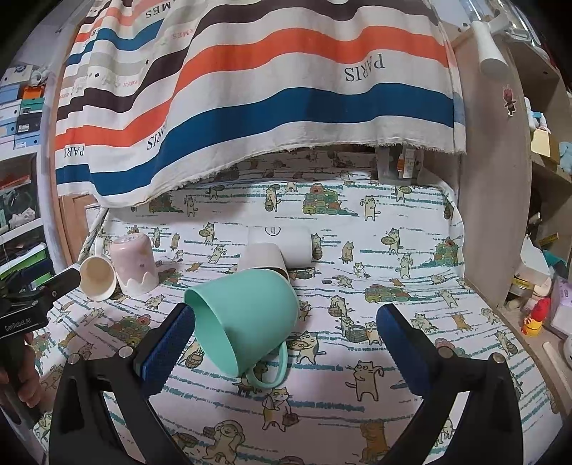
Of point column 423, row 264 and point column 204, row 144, point column 204, row 144 is higher.
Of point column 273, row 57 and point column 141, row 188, point column 141, row 188 is lower.
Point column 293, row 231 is seven centimetres above the table.
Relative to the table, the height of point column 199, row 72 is thirty-eight centimetres.
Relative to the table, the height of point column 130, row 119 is thirty-seven centimetres.
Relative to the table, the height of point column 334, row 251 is two centimetres.
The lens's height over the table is eighteen centimetres.
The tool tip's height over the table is eleven centimetres.
